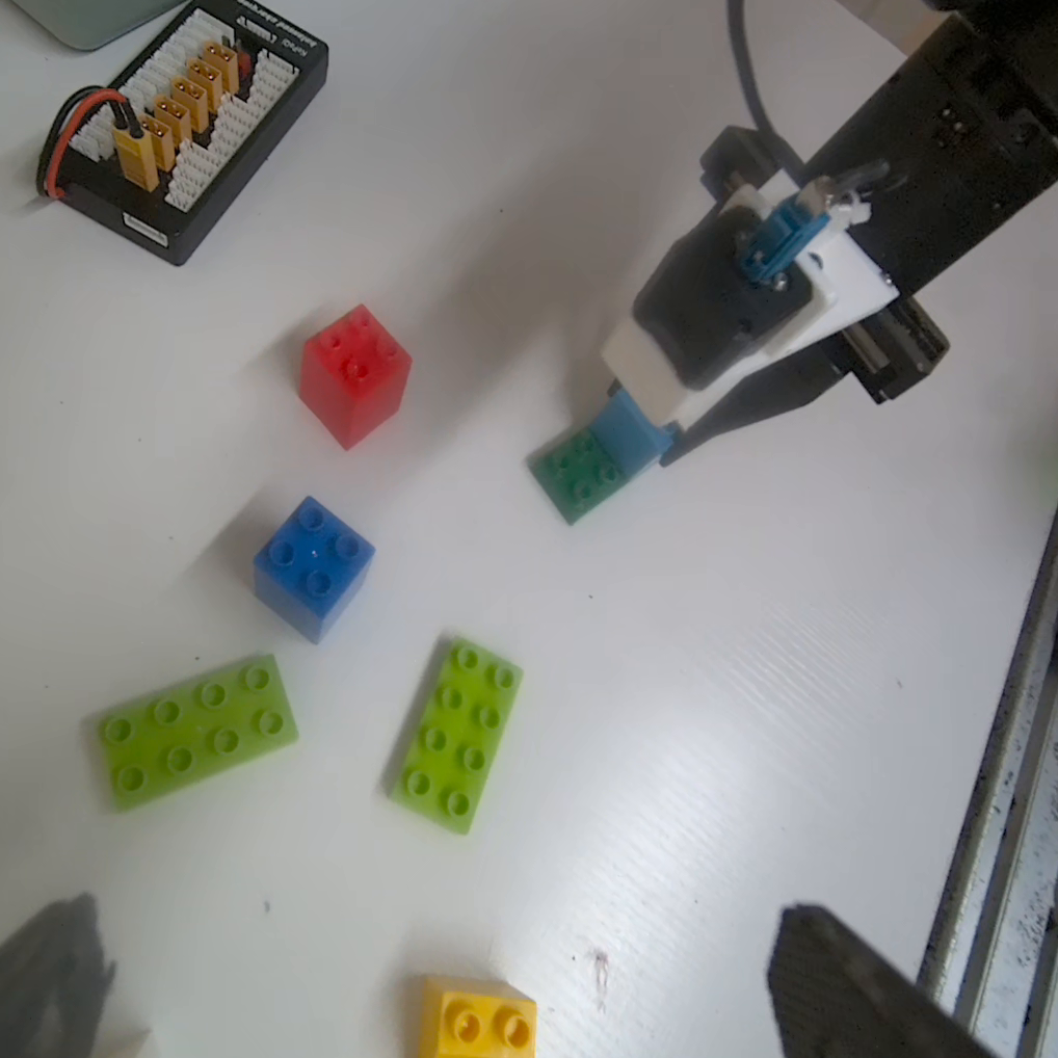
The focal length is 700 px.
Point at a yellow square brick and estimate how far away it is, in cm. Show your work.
Pixel: (478, 1023)
Edges: (421, 1038), (535, 1048)
Size in the image = sqrt((535 - 421)**2 + (1048 - 1038)**2) = 114 px
Actual size ~ 3.5 cm
Distance = focal length * actual size / size in the image = 700 * 3.5 / 114 = 21.5 cm
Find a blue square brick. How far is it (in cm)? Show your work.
Pixel: (312, 563)
Edges: (272, 538), (349, 599)
Size in the image = sqrt((349 - 272)**2 + (599 - 538)**2) = 98 px
Actual size ~ 3.3 cm
Distance = focal length * actual size / size in the image = 700 * 3.3 / 98 = 23.6 cm
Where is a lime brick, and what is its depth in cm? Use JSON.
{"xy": [202, 728], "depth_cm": 24.3}
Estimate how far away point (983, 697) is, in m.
0.335
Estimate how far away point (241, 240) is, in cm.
32.4
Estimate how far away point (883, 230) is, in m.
0.233
